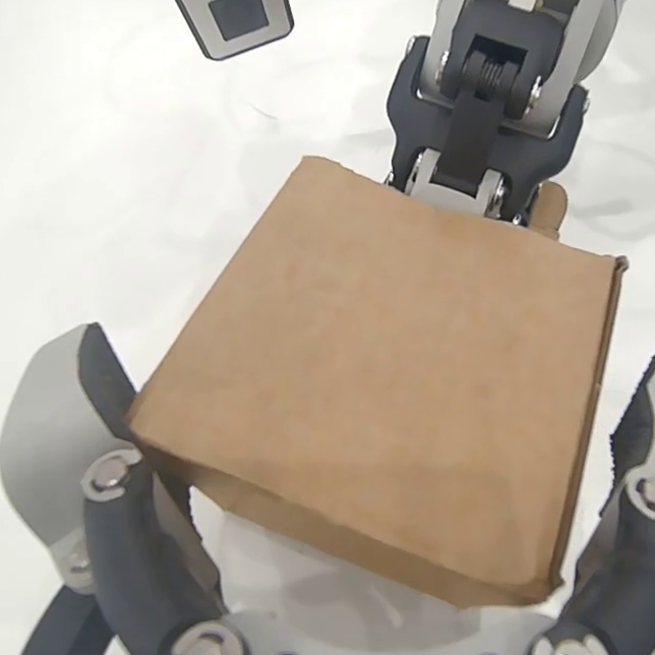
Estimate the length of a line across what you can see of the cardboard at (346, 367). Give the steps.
True span ≈ 8.2 cm
Endpoints: (192, 315), (584, 448)
Span in pixels = √((584 − 192)² + (448 − 315)²) = 414 px
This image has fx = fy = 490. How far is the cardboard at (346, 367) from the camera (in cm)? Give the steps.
Distance = focal length × true span / span in pixels = 490 × 8.2 / 414 = 9.7 cm
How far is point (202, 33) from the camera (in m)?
0.158
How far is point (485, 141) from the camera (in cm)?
11.4
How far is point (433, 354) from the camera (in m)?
0.097
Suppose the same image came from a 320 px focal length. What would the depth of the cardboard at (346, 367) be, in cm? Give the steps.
Distance = focal length × true span / span in pixels = 320 × 8.2 / 414 = 6.3 cm
